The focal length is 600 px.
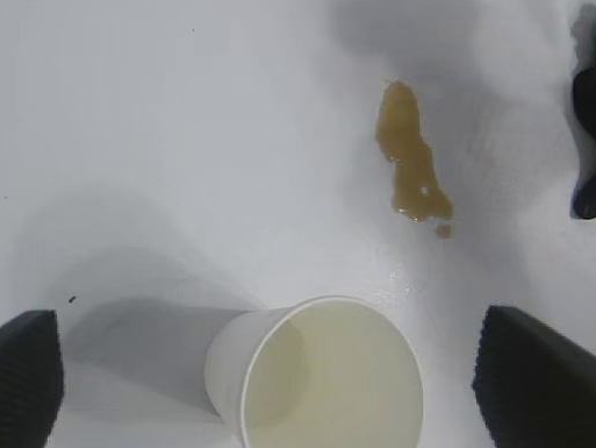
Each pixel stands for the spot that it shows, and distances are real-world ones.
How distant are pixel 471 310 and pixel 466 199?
0.06m

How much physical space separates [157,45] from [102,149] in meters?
0.05

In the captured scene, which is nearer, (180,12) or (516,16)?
(180,12)

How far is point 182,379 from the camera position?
0.25 m

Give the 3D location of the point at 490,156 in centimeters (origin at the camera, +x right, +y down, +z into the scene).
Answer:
(10.3, -3.6, 32.5)

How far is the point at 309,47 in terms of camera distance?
0.29 metres

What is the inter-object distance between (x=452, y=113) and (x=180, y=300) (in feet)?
0.56

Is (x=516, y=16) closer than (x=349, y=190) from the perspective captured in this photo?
No

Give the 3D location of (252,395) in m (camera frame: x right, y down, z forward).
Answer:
(-0.020, 0.074, 0.261)

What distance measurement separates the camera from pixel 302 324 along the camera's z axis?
0.881ft

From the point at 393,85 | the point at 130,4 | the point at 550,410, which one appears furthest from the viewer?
the point at 393,85

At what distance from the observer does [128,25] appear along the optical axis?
0.25 meters

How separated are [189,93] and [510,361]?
0.19 metres

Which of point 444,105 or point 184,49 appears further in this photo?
point 444,105

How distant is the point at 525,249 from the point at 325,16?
16.2 cm

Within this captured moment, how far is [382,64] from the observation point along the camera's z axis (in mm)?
303

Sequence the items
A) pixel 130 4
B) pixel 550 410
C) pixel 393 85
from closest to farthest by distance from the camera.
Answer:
pixel 550 410
pixel 130 4
pixel 393 85

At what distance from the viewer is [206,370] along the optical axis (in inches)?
9.86

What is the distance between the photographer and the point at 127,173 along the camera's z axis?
0.805 feet

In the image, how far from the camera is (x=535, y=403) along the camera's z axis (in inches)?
4.12

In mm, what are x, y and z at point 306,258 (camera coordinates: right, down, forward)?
(4, 16, 277)

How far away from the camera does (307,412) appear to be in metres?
0.27
